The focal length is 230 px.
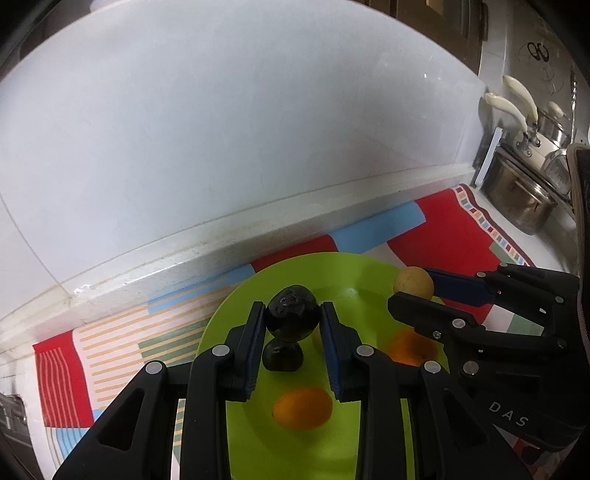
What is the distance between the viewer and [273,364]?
5.43 inches

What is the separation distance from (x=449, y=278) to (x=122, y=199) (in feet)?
0.734

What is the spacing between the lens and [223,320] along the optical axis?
6.35 inches

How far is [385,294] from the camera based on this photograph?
18.9cm

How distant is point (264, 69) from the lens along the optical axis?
4.41 inches

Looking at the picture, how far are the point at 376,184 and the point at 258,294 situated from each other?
0.597 ft

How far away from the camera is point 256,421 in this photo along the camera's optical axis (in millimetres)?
119

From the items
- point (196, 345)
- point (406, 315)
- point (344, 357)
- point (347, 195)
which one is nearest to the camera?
point (344, 357)

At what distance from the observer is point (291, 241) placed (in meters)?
0.218

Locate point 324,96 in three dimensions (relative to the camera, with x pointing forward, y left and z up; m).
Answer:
(0.146, -0.025, 0.120)

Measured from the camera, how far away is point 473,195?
337mm

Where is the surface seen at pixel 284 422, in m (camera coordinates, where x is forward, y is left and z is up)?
(0.109, 0.005, -0.104)

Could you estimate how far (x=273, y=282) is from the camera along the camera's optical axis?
0.188 metres

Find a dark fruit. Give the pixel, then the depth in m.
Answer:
(293, 317), 0.104 m

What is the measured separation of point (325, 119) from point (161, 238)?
0.544ft

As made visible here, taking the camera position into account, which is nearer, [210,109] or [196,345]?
[210,109]

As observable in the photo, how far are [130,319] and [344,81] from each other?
273mm

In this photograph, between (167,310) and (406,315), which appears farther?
(167,310)
